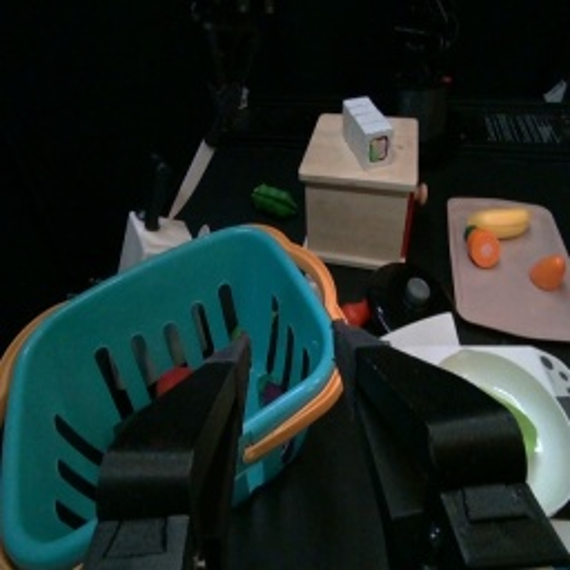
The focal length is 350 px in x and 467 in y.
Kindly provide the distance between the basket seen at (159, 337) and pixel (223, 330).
approx 68 mm

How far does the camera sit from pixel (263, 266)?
353 mm.

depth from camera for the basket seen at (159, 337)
Roughly 346 mm from the viewpoint.

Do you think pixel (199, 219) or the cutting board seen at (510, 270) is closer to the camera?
The cutting board seen at (510, 270) is closer.

